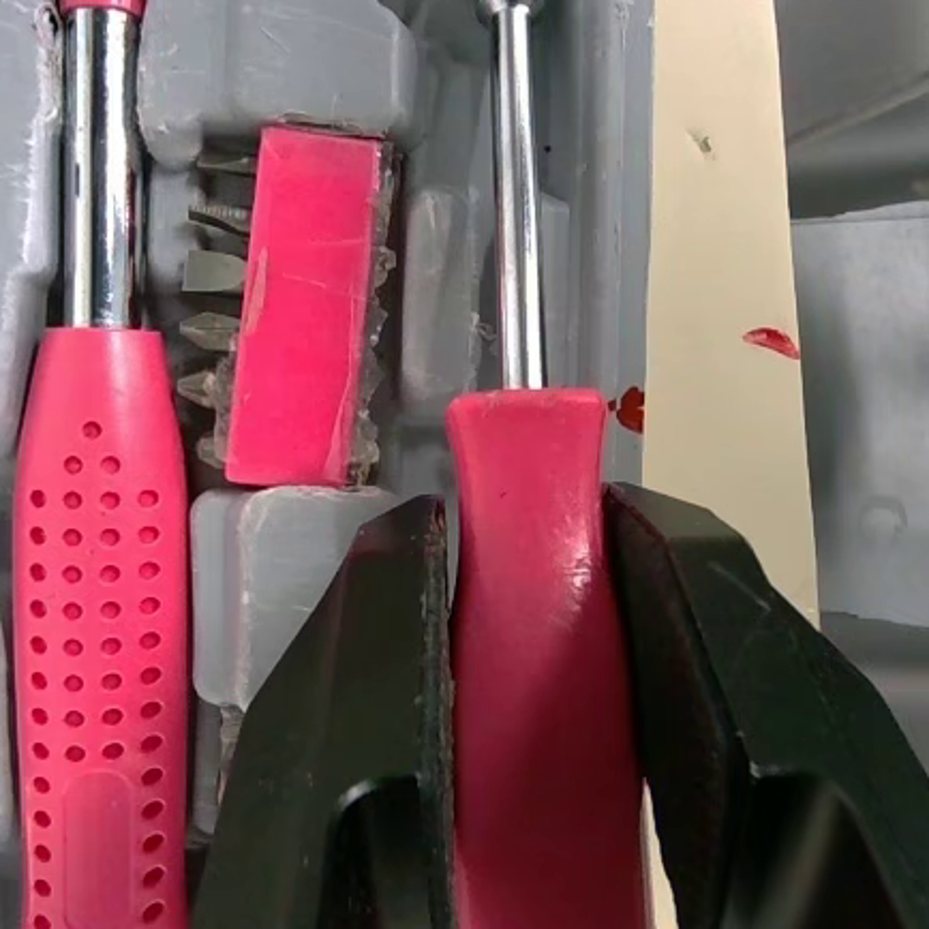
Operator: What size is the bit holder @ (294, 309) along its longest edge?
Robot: Around 0.045 metres.
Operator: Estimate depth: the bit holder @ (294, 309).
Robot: Around 0.103 metres.
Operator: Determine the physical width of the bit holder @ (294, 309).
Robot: Around 0.016 metres.
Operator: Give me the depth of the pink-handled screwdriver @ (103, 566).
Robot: Around 0.101 metres.
